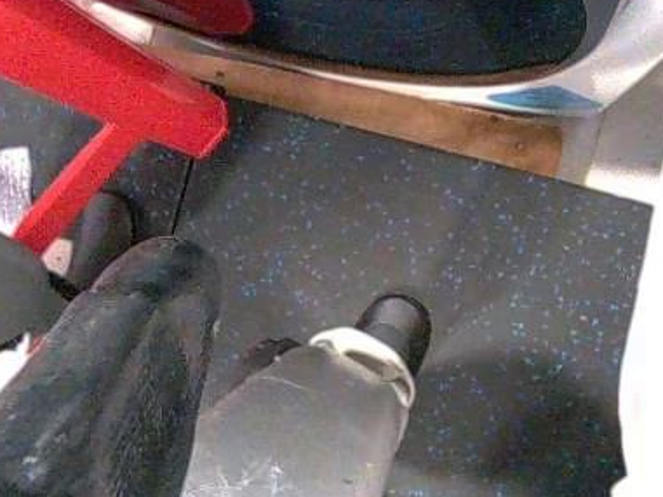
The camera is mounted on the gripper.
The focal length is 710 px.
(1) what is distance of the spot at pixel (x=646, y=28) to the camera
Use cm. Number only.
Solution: 39.5
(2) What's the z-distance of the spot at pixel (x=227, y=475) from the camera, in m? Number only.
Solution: 0.176
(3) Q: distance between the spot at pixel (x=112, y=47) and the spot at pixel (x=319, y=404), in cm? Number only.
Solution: 38.8
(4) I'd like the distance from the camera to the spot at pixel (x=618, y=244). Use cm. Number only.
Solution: 62.2
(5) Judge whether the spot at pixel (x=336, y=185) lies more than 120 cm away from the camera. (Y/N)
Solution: N.
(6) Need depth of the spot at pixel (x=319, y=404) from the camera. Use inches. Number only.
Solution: 9.2
